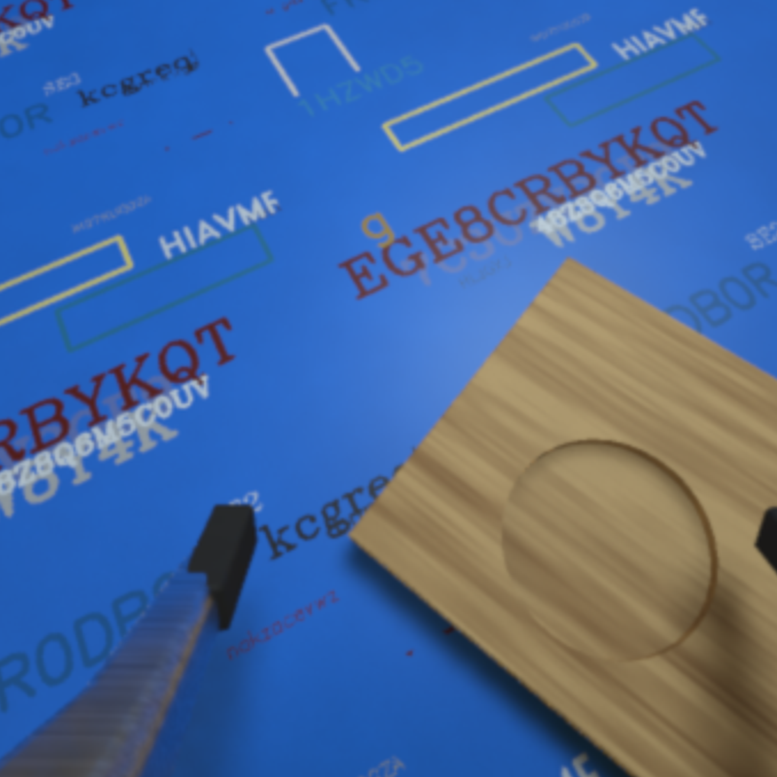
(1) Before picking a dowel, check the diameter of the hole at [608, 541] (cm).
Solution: Approx. 5 centimeters.
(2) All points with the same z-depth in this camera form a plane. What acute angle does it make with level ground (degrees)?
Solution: Approx. 21°.
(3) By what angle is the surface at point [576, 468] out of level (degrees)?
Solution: Approx. 0°.
